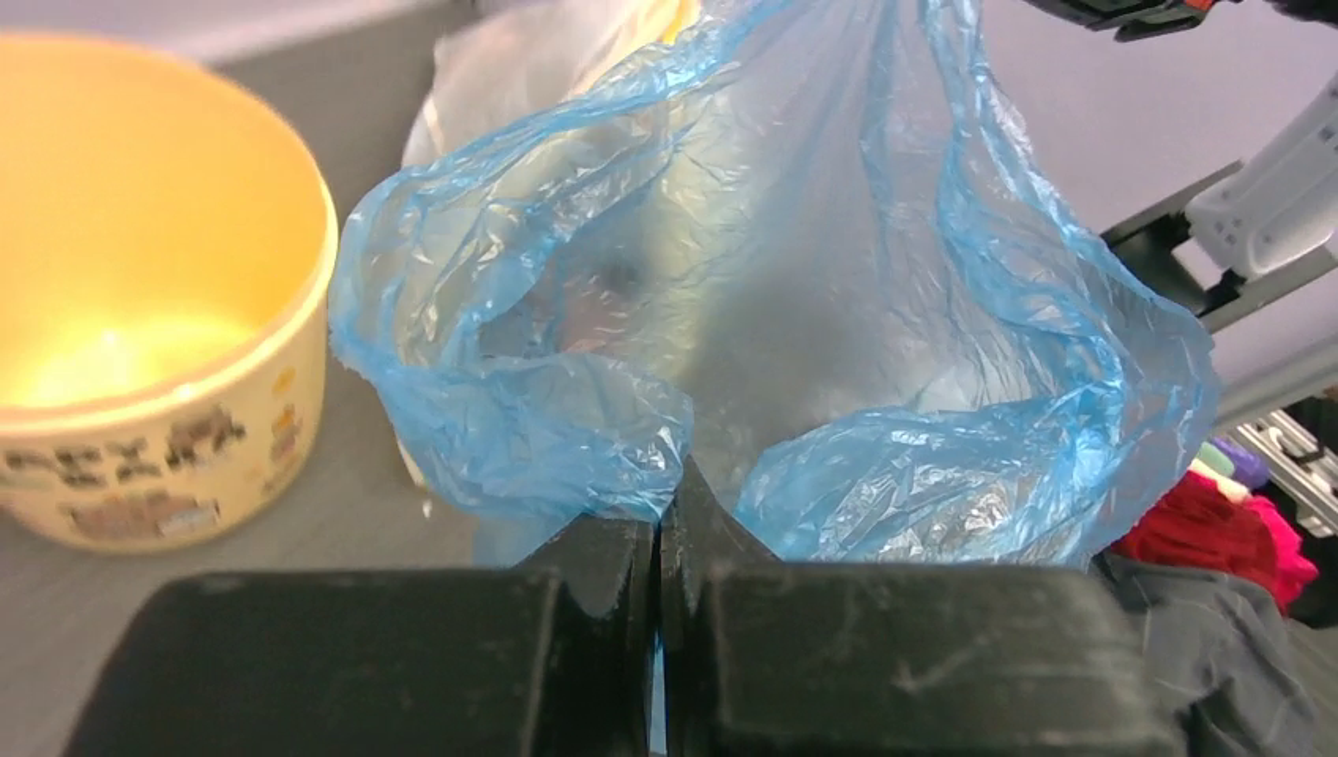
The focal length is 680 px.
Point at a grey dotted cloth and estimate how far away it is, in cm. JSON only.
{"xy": [1206, 615], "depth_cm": 70.4}
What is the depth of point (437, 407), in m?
0.133
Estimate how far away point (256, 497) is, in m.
0.466
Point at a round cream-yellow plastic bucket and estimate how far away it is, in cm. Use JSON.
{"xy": [169, 235], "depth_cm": 48.0}
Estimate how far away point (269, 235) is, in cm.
45.9
